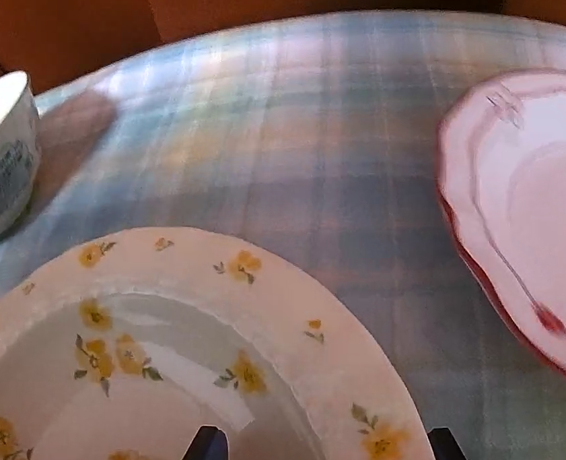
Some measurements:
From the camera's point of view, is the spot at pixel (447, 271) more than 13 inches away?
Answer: no
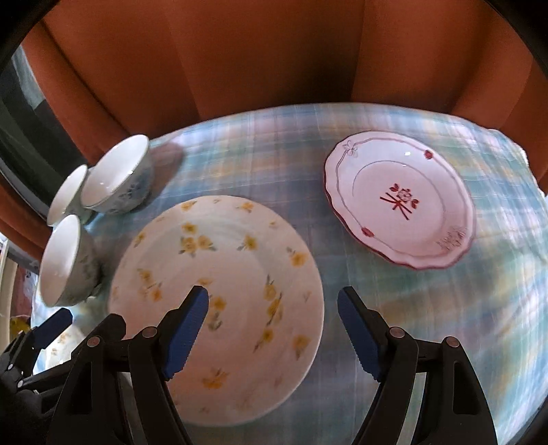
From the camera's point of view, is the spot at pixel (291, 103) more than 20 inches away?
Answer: no
